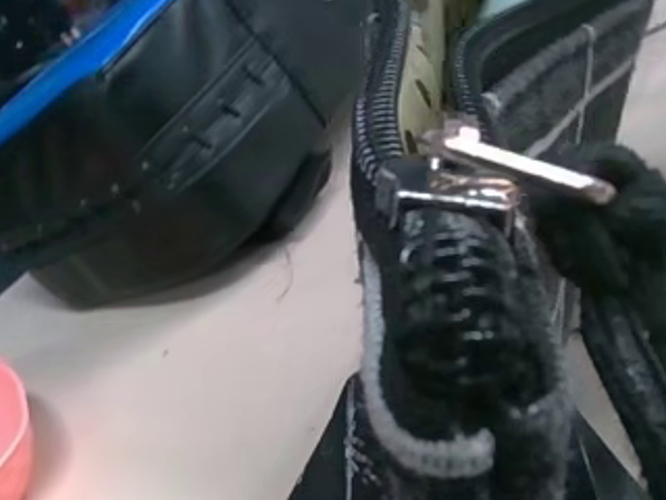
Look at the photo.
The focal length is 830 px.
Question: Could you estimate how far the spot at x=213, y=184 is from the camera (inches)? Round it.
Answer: 15

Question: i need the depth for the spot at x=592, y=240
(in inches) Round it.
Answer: 3

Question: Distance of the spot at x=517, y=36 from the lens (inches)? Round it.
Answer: 4

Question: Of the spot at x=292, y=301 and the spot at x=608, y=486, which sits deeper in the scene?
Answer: spot at x=292, y=301

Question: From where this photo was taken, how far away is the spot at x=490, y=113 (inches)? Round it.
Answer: 3

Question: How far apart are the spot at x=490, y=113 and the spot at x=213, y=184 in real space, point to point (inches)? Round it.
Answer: 12

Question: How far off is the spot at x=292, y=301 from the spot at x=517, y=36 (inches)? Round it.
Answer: 10

